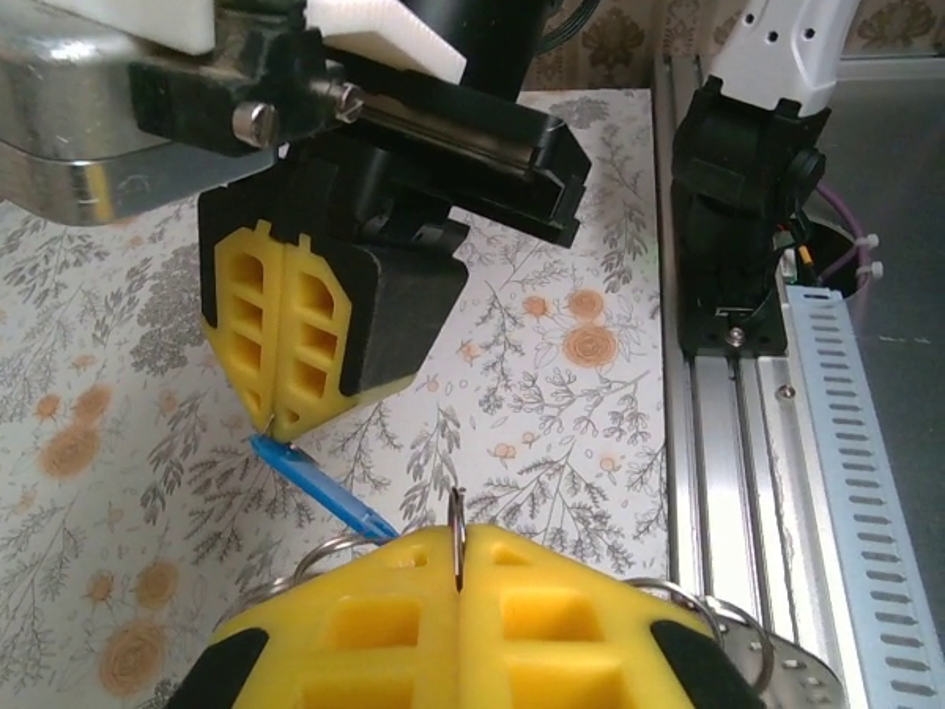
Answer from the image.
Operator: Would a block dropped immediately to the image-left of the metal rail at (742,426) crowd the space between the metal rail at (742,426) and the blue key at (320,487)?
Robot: yes
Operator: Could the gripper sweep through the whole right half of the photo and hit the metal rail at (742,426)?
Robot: yes
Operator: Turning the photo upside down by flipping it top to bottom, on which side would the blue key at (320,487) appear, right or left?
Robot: left
